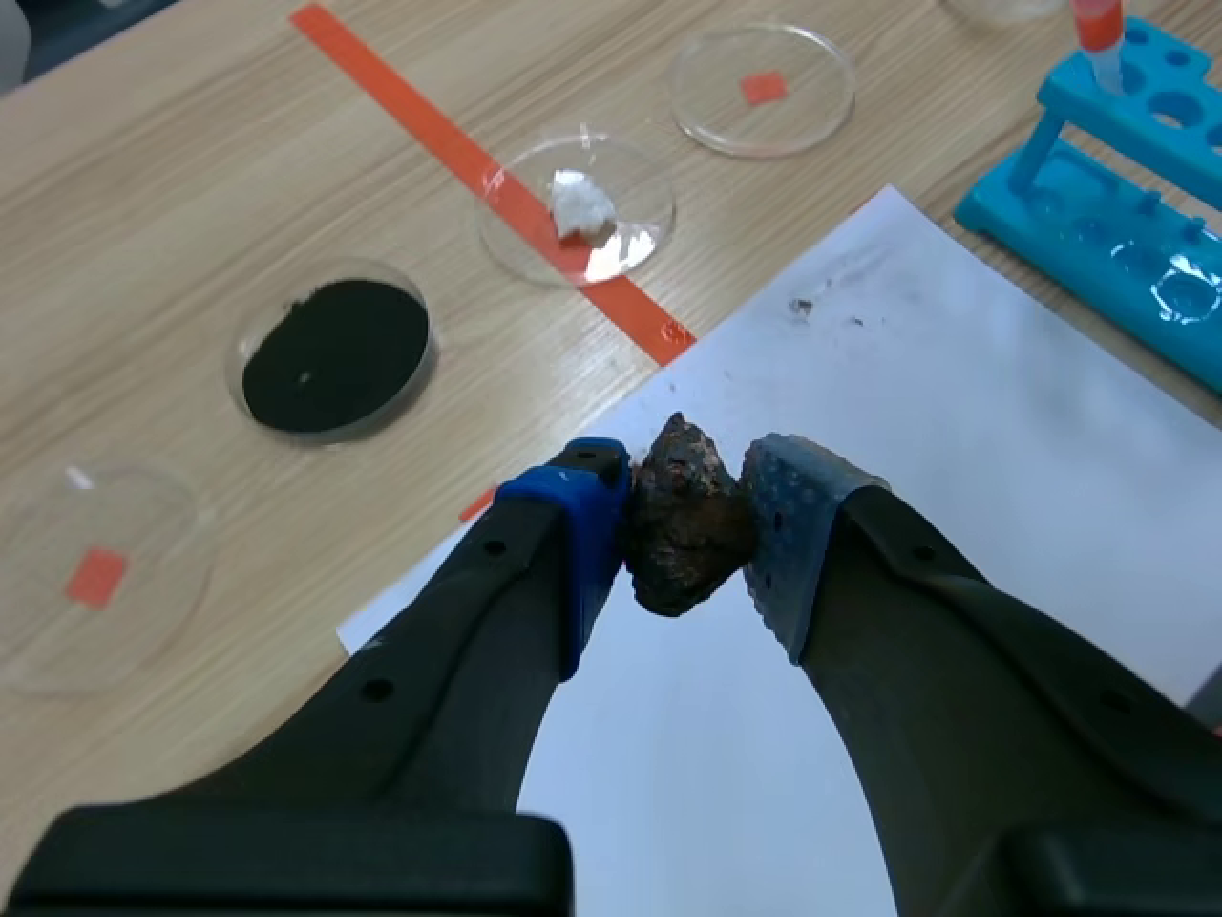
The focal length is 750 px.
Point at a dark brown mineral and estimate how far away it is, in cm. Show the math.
Pixel: (684, 541)
Edges: (639, 466), (719, 587)
Apparent size = √((719 - 639)² + (587 - 466)²) = 145 px
Actual size ≈ 2.8 cm
Depth = focal length · actual size / apparent size = 750 · 2.8 / 145 = 14.5 cm
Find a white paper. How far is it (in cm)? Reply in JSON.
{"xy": [917, 383], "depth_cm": 29.8}
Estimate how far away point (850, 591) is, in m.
0.111
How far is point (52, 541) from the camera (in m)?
0.296
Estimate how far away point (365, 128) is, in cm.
38.2
